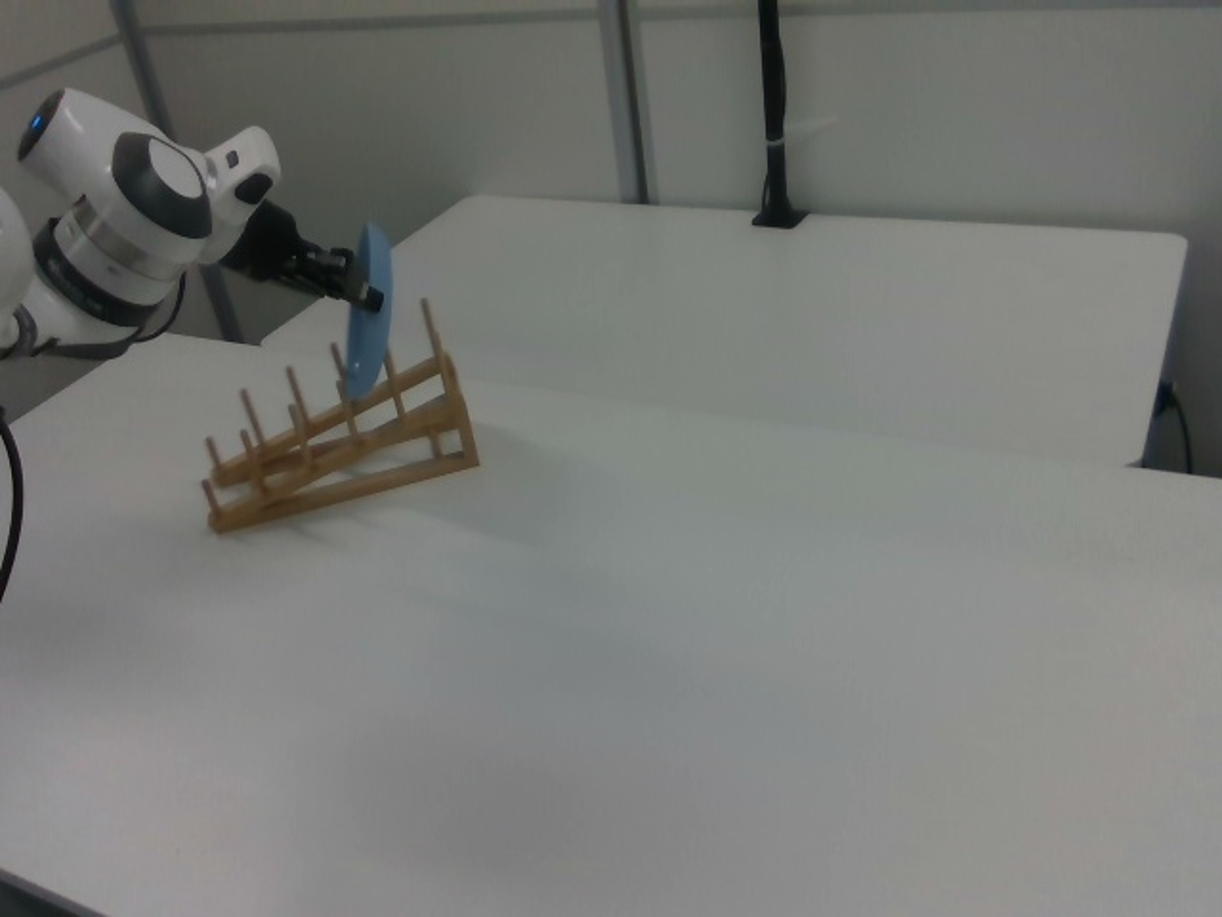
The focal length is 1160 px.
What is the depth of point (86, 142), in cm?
92.0
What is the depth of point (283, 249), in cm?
108.0
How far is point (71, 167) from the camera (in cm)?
91.4
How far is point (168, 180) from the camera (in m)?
0.917
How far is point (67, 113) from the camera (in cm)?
92.3
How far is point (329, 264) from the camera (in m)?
1.104
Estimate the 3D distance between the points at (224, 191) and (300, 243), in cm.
9.7
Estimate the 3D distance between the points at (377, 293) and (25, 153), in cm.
35.2
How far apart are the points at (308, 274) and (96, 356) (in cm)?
23.0
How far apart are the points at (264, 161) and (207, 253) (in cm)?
10.0
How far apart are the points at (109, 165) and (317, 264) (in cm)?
23.1
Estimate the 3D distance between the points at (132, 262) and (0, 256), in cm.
20.8
